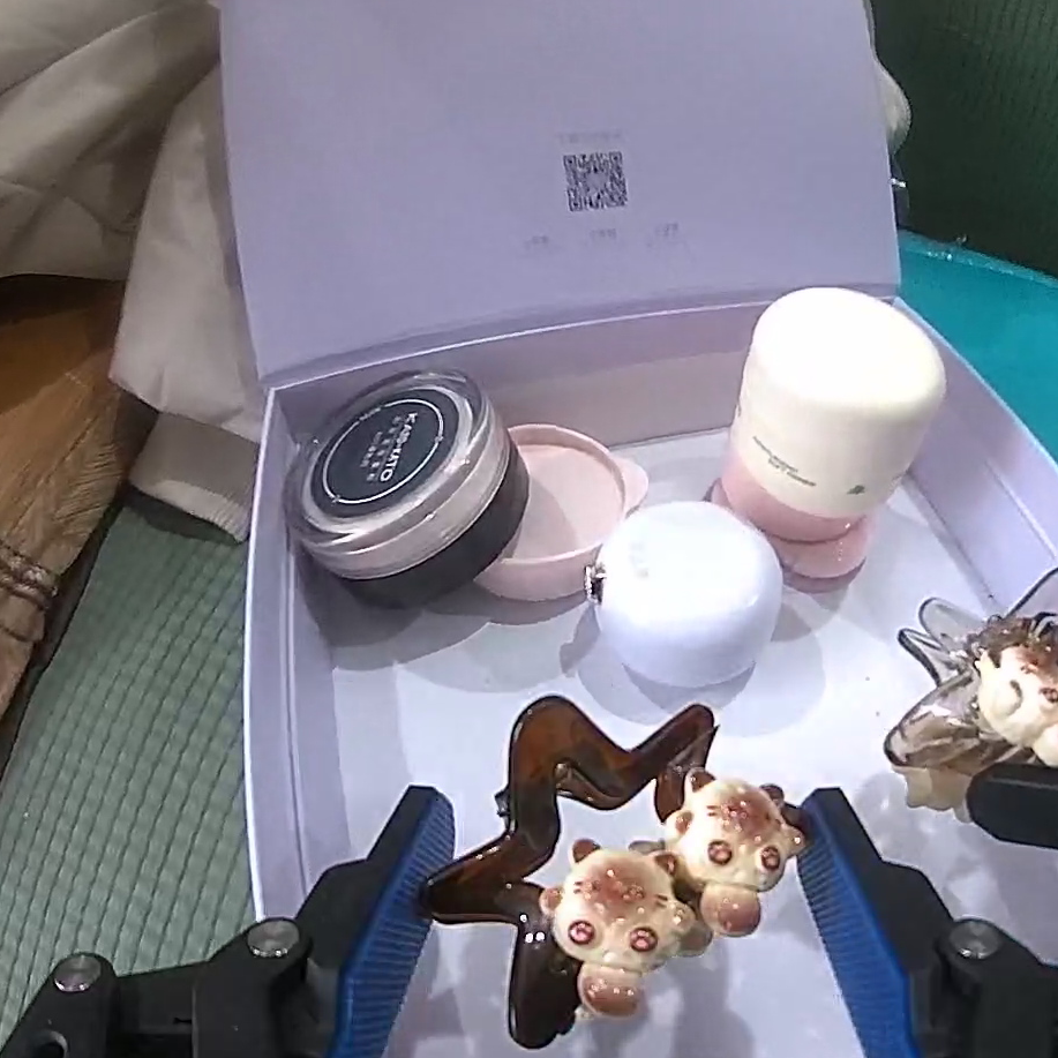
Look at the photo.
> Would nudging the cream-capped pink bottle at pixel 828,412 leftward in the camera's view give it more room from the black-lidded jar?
No.
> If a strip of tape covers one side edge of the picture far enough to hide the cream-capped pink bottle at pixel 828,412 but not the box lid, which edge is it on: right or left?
Right.
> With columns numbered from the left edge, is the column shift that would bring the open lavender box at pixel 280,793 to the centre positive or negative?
Positive.
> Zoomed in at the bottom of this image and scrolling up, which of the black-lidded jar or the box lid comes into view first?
The black-lidded jar.
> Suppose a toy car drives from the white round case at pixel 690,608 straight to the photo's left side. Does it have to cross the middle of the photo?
Yes.
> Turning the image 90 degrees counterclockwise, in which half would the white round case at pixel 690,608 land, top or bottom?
Top.
